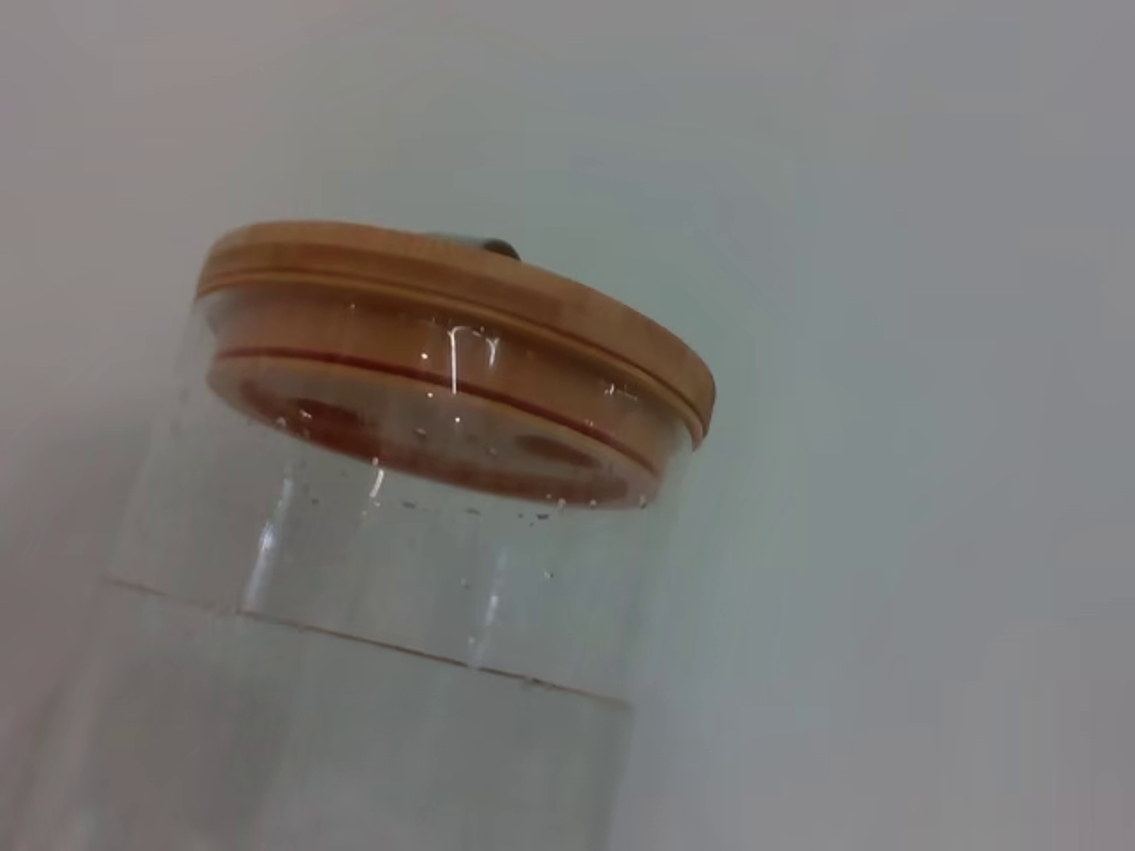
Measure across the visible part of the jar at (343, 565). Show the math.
Actual size ≈ 18.4 cm
Edge pixels: (126, 512), (634, 638)
Size in the image = √((634 - 126)² + (638 - 512)²) = 523 px
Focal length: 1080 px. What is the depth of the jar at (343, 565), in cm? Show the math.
Distance = focal length × actual size / size in the image = 1080 × 18.4 / 523 = 38.0 cm
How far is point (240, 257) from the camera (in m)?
0.27
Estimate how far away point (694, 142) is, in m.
0.43
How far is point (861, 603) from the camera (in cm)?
42.2
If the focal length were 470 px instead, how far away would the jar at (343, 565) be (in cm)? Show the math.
Distance = focal length × actual size / size in the image = 470 × 18.4 / 523 = 16.5 cm
